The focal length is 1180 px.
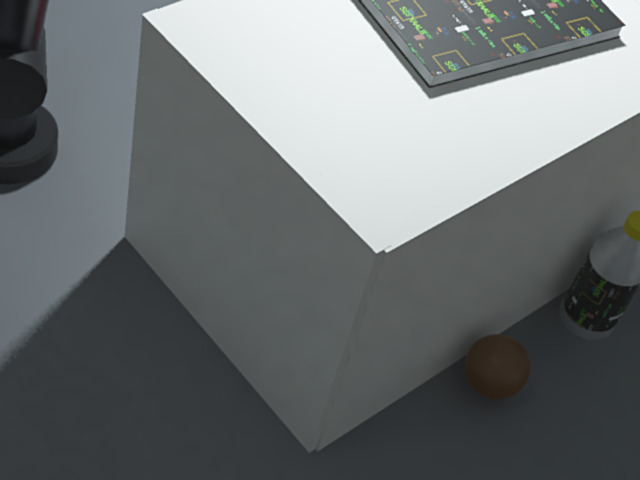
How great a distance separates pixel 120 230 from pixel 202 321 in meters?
0.15

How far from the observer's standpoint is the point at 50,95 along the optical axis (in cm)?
138.3

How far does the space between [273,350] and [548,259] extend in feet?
1.00

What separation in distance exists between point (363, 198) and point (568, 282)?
451 millimetres

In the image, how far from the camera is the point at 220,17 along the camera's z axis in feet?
3.46

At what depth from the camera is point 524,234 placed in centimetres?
109.8

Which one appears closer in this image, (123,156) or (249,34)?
(249,34)

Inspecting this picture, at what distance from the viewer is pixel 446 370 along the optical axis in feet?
4.03

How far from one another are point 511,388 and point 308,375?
0.23 m

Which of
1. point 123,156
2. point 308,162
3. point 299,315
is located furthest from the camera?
point 123,156

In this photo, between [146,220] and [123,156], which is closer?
[146,220]

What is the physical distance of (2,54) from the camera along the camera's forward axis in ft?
3.81

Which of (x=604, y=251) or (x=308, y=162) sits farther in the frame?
(x=604, y=251)

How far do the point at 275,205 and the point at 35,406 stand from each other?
321 mm

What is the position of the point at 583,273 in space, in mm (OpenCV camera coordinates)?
(279, 35, 1247)

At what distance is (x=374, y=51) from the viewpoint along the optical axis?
106.2 cm

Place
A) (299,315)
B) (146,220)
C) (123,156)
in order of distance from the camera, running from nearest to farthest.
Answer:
1. (299,315)
2. (146,220)
3. (123,156)

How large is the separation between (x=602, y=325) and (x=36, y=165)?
2.087ft

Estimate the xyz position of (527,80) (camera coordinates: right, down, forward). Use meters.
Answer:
(0.189, -0.146, 1.075)

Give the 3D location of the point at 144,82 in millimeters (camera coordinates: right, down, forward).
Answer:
(-162, -145, 1088)

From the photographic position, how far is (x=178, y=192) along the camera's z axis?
1125mm

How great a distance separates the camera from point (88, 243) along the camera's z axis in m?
1.25

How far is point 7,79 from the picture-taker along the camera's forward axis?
1.18 m
